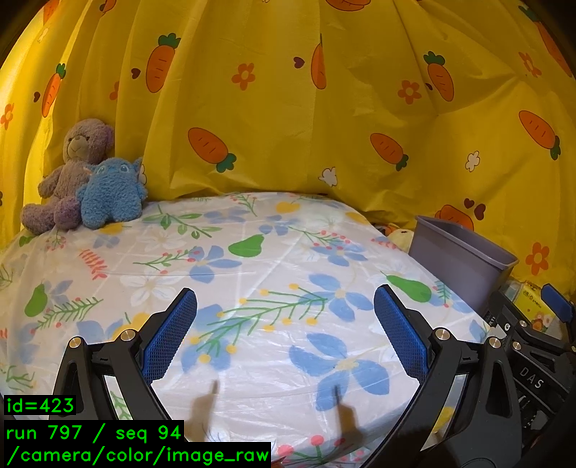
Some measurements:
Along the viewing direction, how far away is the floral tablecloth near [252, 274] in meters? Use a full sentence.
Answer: The photo places the floral tablecloth near [252, 274] at a depth of 0.318 m.
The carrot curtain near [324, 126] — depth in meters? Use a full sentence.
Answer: From where the picture was taken, the carrot curtain near [324, 126] is about 0.511 m away.
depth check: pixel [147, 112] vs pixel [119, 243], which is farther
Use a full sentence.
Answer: In this photo, of pixel [147, 112] and pixel [119, 243], the more distant one is pixel [147, 112].
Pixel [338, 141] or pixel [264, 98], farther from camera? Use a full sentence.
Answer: Measured from the camera, the farther of pixel [338, 141] and pixel [264, 98] is pixel [338, 141].
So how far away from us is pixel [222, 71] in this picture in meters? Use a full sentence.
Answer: Seen from the camera, pixel [222, 71] lies at a depth of 0.476 m.
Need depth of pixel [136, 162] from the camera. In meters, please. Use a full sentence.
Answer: Relative to the camera, pixel [136, 162] sits at a depth of 0.480 m.
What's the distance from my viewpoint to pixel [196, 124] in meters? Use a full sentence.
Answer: By my estimate, pixel [196, 124] is 0.520 m from the camera.
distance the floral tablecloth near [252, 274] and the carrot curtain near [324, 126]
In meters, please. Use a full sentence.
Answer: A straight line from the floral tablecloth near [252, 274] to the carrot curtain near [324, 126] would be 0.409 m long.
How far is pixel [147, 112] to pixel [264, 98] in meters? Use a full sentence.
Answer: distance from pixel [147, 112] to pixel [264, 98] is roughly 0.327 m
